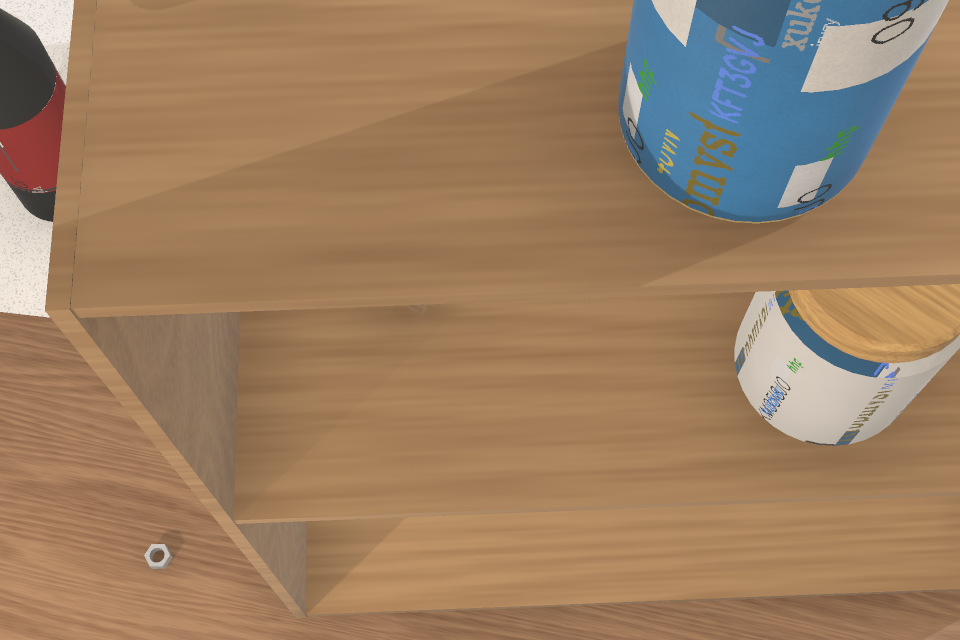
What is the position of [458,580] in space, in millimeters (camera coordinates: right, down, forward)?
(-12, 147, 747)

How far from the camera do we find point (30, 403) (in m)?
0.796

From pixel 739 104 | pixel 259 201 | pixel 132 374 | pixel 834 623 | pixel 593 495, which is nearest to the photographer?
pixel 739 104

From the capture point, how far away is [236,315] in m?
0.561

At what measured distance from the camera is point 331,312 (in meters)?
0.569

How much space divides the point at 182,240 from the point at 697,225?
13.1 centimetres

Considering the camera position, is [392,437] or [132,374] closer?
[132,374]

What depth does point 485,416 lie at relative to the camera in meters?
0.551

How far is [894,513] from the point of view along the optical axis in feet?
2.489

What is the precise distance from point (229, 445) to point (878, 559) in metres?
0.401

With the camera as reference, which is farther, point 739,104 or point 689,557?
point 689,557

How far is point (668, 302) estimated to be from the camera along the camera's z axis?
56.9 cm

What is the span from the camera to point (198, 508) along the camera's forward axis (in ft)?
2.528

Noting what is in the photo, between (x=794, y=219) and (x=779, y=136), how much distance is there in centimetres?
4.9

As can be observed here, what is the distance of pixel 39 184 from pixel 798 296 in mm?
510

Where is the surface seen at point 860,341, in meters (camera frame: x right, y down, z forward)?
(0.129, 0.007, 0.448)

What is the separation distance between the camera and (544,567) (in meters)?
0.749

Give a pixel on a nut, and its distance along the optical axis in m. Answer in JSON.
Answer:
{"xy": [151, 553], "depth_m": 0.756}
